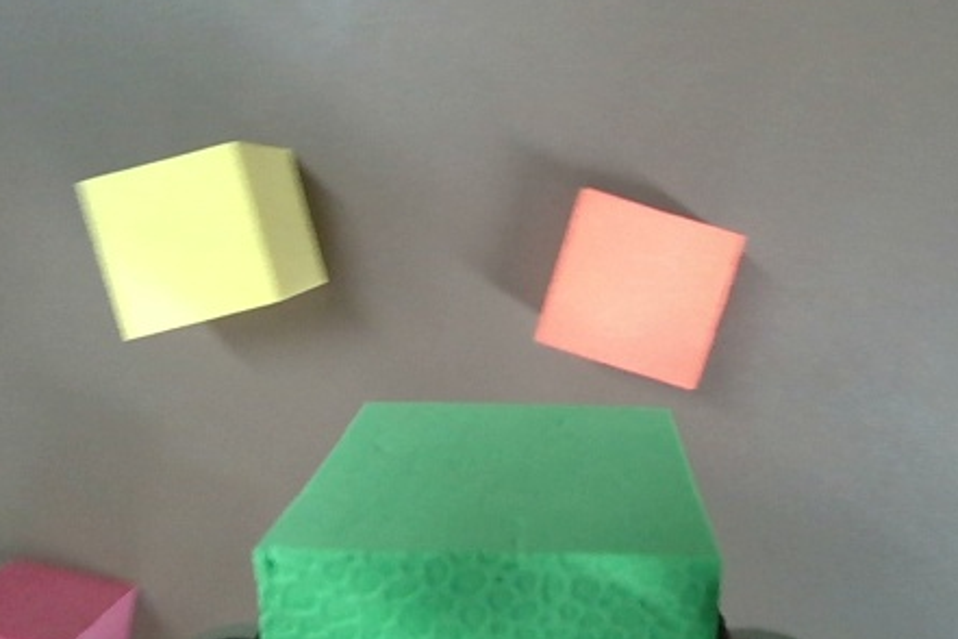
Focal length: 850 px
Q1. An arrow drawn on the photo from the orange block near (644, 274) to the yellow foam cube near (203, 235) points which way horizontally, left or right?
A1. Left.

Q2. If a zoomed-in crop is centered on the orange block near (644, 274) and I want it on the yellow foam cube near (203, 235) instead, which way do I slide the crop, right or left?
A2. Left.

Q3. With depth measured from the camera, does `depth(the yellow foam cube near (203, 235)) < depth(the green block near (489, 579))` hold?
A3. No.

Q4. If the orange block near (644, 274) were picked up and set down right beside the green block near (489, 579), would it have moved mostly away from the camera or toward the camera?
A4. Toward the camera.

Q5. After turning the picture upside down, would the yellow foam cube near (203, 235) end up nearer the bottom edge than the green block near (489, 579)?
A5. Yes.

